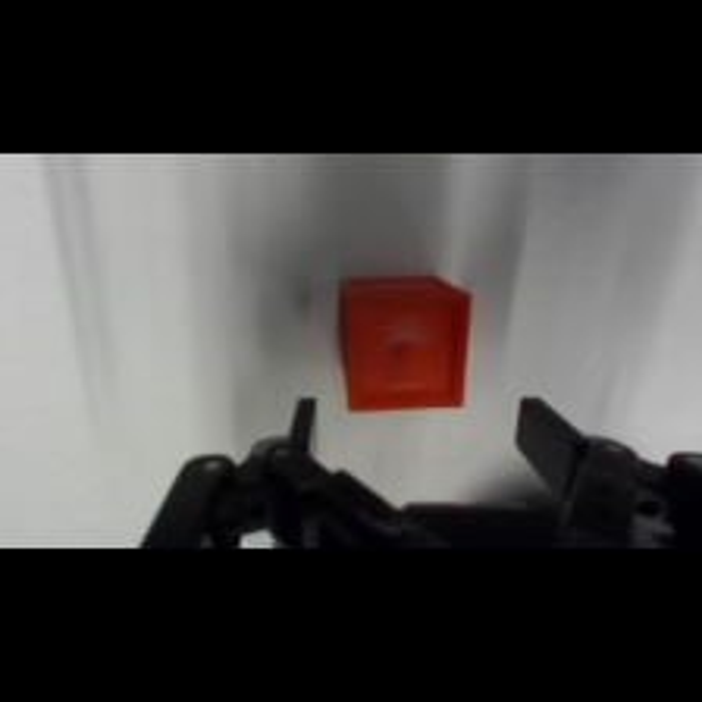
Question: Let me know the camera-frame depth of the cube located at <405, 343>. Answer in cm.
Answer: 16.9 centimeters or so.

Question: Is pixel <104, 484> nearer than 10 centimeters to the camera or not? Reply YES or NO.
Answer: NO

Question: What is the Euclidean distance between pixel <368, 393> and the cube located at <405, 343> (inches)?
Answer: About 1.1 inches.

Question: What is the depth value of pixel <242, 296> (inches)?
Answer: Depth: 8.1 inches.

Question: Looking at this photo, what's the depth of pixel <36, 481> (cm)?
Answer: It's 23.4 centimeters away.

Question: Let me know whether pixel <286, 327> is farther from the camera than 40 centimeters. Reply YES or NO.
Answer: NO

